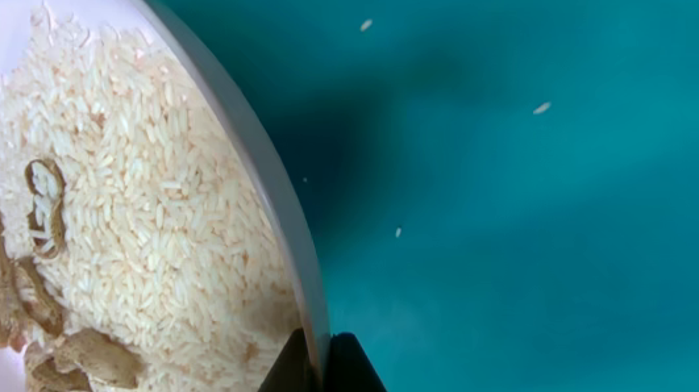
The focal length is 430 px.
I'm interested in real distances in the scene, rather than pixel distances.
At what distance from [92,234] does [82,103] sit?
0.034 m

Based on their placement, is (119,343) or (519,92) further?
(519,92)

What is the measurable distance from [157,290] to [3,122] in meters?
0.066

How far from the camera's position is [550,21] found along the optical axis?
0.499 ft

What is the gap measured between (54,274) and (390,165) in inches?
4.80

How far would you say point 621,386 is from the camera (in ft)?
0.563

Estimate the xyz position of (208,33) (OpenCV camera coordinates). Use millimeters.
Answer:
(-61, -71, 183)

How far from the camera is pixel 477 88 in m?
0.162

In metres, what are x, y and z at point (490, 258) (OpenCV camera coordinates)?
(0.056, 0.025, 0.174)

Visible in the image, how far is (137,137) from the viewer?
9.5 cm

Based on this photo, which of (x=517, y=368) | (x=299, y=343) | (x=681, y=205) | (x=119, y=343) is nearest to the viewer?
(x=299, y=343)

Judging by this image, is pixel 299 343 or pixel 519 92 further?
pixel 519 92

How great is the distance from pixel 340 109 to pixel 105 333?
11.5 cm

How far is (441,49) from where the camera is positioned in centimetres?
16.2

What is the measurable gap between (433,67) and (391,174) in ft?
0.144

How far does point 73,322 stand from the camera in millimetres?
118

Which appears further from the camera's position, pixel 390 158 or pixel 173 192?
pixel 390 158

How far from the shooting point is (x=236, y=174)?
3.43 inches

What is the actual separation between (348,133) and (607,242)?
10.6cm

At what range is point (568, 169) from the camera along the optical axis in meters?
0.160

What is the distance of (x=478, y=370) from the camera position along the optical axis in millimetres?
185

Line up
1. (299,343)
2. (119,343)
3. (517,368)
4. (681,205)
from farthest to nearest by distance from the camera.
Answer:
(517,368) → (681,205) → (119,343) → (299,343)

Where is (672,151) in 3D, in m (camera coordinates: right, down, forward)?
(0.110, -0.015, 0.151)
